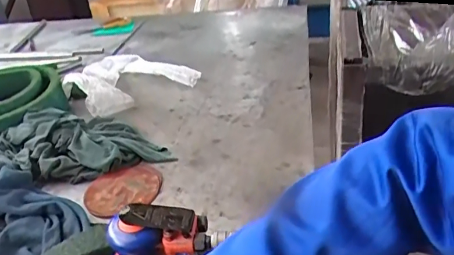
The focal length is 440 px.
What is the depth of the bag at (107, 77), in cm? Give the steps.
Edges: (86, 108), (197, 70)
Physical size ≈ 27.2 cm
Apparent size = √((197 − 86)² + (108 − 70)²) = 117 px
Distance from the camera = focal length × physical size / apparent size = 440 × 27.2 / 117 = 102.3 cm
